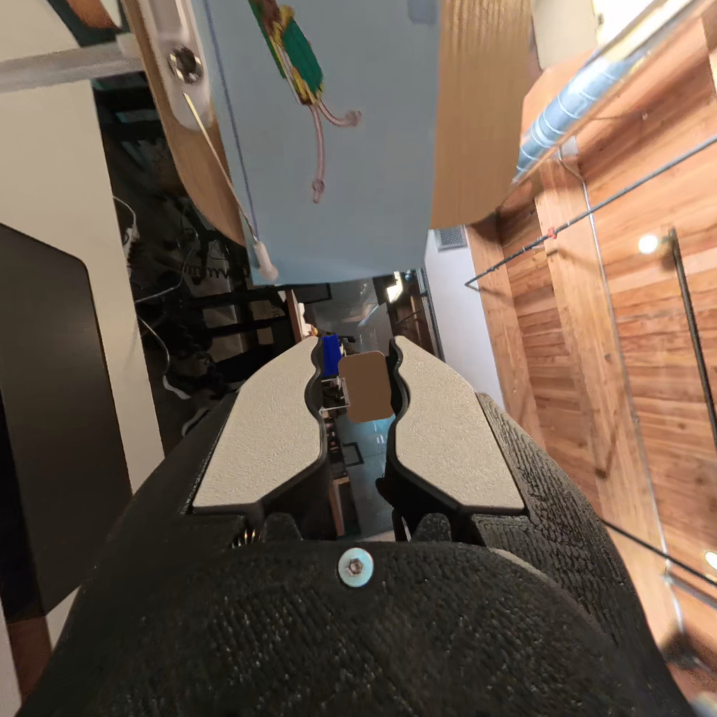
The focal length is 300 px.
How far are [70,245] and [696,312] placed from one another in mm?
3120

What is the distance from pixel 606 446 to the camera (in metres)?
2.594

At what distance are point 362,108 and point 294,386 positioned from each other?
0.155 metres

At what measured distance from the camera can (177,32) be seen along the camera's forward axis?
0.111 m

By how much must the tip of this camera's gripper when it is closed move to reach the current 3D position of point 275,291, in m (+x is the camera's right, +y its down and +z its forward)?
(-0.387, -0.301, 1.250)

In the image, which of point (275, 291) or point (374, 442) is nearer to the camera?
point (275, 291)

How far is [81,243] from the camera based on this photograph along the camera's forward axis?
0.279 metres

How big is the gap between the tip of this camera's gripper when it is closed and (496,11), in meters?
0.225

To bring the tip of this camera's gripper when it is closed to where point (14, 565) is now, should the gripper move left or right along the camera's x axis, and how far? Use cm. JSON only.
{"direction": "left", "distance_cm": 20.1}

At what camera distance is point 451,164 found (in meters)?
0.206

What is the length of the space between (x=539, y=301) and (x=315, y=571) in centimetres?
399.7

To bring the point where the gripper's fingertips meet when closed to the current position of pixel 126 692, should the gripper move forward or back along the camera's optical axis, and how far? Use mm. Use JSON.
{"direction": "back", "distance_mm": 106}

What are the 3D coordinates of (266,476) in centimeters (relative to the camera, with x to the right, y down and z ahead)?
(-2.1, 2.6, 6.7)

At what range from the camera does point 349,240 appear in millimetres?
187

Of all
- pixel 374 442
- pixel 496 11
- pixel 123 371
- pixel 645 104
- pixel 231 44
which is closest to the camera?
pixel 231 44

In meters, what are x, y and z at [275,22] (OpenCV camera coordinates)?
(-0.035, -0.143, 0.128)

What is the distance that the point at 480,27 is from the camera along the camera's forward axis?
0.606 ft

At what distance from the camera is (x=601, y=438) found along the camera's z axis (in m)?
2.593

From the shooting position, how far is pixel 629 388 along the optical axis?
8.549 feet

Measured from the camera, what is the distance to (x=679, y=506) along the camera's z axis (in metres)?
2.414

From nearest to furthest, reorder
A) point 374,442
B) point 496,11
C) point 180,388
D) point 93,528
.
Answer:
point 496,11
point 93,528
point 180,388
point 374,442

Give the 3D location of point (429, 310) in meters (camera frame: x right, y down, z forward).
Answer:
(0.914, -0.620, 3.885)

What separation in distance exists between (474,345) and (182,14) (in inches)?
159.46

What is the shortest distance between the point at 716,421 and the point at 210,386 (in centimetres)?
335.5

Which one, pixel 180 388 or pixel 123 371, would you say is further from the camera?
pixel 180 388

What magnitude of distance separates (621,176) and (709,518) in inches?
104.29

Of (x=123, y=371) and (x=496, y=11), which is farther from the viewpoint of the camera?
(x=123, y=371)
